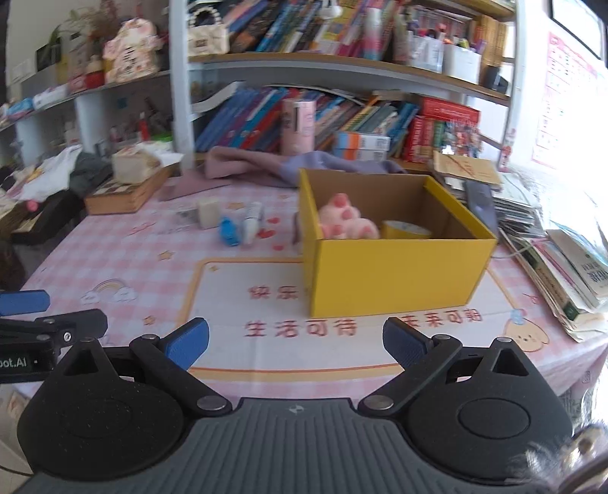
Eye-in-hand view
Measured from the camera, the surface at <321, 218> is 0.44m away.
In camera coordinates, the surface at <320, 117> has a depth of 0.73m.
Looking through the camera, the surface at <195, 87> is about 0.74m away.
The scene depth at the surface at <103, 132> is 0.81m.
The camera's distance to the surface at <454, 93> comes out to 0.81m.
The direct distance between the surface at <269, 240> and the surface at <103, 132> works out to 0.85m.
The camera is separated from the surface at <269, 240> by 0.49m.
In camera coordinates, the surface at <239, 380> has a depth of 0.28m.
